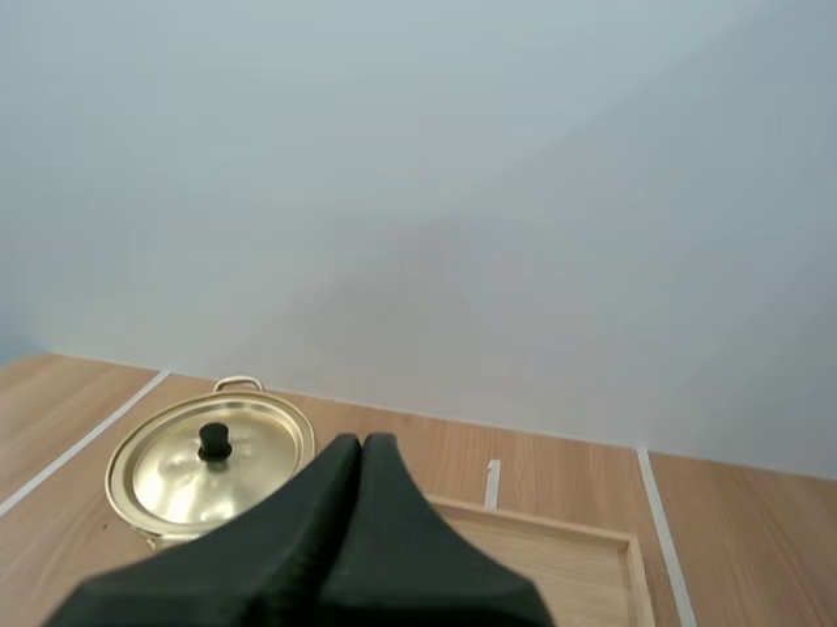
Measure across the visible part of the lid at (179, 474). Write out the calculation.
True size ≈ 16.8 cm
Opposite edges: (117, 510), (296, 408)
Apparent size = √((296 − 117)² + (510 − 408)²) = 206 px
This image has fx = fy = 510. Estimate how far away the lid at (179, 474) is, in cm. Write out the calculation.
Depth = focal length × true size ÷ apparent size = 510 × 16.8 ÷ 206 = 41.6 cm
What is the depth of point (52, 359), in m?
0.696
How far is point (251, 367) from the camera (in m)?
0.649
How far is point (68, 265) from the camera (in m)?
0.635
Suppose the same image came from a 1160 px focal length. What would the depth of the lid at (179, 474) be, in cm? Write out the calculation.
Depth = focal length × true size ÷ apparent size = 1160 × 16.8 ÷ 206 = 94.6 cm
